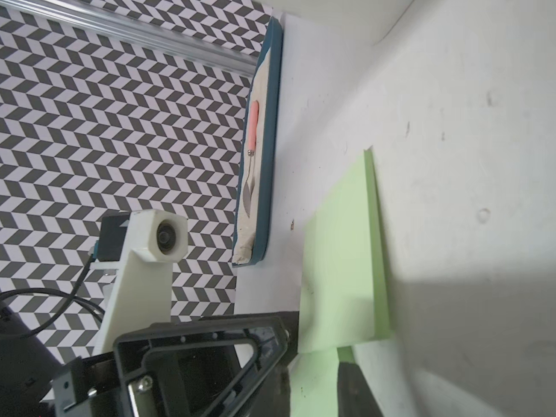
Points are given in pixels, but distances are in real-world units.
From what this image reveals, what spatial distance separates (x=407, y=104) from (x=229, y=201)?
594mm

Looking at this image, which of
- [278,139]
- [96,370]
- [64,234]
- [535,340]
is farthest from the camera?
[64,234]

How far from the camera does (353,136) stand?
0.131 meters

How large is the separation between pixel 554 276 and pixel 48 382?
10.66 inches

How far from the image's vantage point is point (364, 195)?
0.112 meters

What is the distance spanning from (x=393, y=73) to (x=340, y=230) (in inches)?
2.50

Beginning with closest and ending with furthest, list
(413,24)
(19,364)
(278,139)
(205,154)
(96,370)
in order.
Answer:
(413,24), (96,370), (19,364), (278,139), (205,154)

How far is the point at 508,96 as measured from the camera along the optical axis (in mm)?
67

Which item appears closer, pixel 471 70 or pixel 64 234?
pixel 471 70

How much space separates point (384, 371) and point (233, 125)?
663mm

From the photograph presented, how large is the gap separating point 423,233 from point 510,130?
35 mm

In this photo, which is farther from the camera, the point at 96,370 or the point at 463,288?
the point at 96,370

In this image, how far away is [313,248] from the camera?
0.159 metres

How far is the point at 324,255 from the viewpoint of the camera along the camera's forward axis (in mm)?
143

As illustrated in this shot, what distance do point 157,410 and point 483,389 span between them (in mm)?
147

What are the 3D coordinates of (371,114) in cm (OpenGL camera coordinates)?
(4.0, 3.7, -12.1)

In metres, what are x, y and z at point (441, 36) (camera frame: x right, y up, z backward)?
(0.052, 0.051, -0.089)

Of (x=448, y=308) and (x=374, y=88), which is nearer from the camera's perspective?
(x=448, y=308)

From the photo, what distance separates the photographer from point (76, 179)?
57.4 centimetres

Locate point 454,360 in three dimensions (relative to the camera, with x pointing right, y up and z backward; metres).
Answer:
(0.048, -0.039, -0.077)

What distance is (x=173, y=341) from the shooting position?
0.517 ft

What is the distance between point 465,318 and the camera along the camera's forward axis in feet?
0.243

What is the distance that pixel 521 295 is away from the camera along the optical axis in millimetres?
61
